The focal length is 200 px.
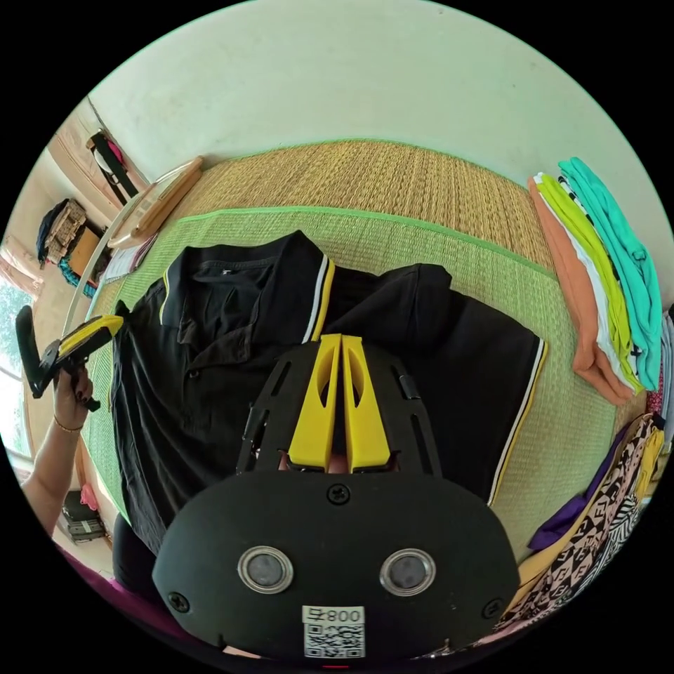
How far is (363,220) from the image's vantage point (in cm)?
23.5

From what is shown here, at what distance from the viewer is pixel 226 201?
0.307 meters

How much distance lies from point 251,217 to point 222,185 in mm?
223

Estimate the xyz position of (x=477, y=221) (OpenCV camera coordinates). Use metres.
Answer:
(0.209, -0.181, 0.215)

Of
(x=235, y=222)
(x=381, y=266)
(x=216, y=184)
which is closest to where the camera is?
(x=381, y=266)

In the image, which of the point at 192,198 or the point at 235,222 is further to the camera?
the point at 192,198

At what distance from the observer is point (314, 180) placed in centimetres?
27.6

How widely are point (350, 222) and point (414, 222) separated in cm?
8.7

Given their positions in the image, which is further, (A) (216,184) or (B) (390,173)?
(A) (216,184)

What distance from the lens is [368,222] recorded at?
23.3 cm

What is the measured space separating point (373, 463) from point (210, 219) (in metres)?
0.460

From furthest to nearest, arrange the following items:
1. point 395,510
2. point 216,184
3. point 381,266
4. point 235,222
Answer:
point 216,184 → point 235,222 → point 381,266 → point 395,510

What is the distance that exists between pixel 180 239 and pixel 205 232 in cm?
9.3

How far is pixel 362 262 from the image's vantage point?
0.720ft

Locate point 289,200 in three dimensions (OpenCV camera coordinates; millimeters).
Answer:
(-81, -239, 272)

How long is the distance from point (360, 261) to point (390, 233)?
0.198ft

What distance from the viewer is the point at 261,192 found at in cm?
29.3

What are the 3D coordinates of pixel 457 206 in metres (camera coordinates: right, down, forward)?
(0.183, -0.210, 0.224)

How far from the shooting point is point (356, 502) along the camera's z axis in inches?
1.66

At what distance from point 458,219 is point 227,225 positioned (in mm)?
377

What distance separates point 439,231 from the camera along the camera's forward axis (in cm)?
21.5

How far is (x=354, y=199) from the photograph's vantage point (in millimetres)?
250
